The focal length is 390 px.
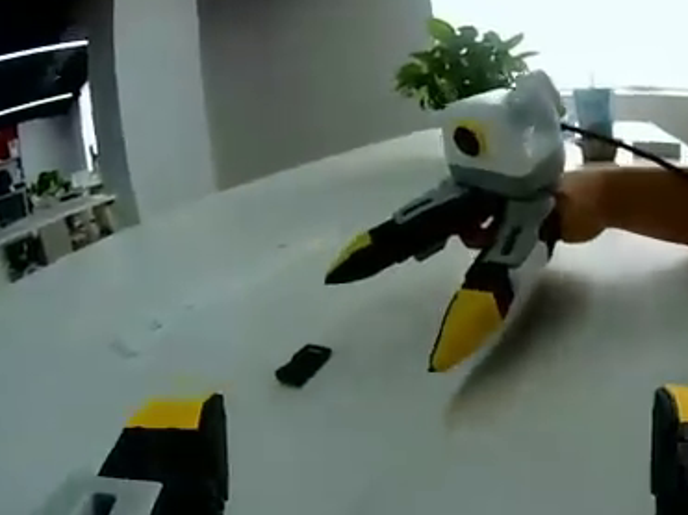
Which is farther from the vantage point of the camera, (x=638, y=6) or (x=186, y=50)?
(x=186, y=50)

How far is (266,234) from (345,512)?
0.465 meters

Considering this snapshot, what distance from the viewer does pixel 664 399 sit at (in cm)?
7.8

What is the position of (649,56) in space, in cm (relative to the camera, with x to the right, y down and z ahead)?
(157.0, -105.5, 140.8)

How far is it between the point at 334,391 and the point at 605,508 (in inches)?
6.42

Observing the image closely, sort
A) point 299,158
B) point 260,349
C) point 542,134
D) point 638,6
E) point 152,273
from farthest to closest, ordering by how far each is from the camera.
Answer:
point 299,158 → point 638,6 → point 152,273 → point 260,349 → point 542,134

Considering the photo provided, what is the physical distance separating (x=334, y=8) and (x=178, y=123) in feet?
4.047

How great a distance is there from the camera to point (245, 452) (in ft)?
0.641

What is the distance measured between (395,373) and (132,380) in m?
0.208

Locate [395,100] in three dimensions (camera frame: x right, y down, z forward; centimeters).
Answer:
(29.8, -96.3, 228.7)

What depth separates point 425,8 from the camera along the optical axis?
198.1cm

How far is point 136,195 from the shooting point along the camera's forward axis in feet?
6.662

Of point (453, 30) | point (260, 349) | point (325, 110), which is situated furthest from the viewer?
point (325, 110)

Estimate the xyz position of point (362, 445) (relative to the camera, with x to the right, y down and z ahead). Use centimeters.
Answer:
(0.5, 9.7, 18.8)

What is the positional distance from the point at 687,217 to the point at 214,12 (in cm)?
343.1

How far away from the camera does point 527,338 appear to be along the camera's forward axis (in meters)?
0.235

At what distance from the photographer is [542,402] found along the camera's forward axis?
181mm

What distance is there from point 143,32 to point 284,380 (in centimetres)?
233.9

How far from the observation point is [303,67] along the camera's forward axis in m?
2.484

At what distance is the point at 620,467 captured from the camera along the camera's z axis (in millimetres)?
125

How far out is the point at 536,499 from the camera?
0.130m

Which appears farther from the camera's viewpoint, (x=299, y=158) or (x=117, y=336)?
(x=299, y=158)

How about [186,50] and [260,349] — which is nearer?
[260,349]
